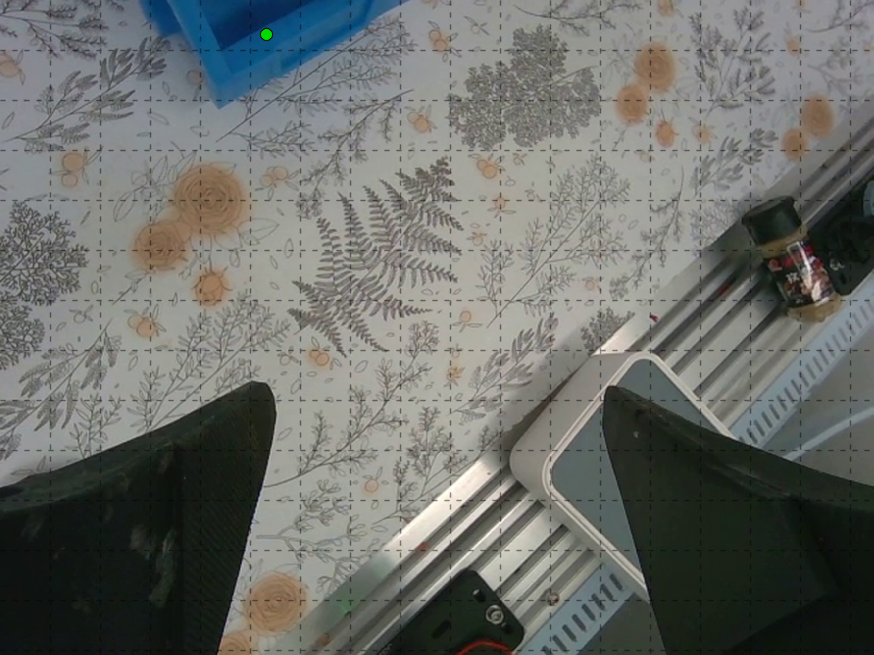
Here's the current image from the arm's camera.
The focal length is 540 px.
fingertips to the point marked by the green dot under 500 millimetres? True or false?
True.

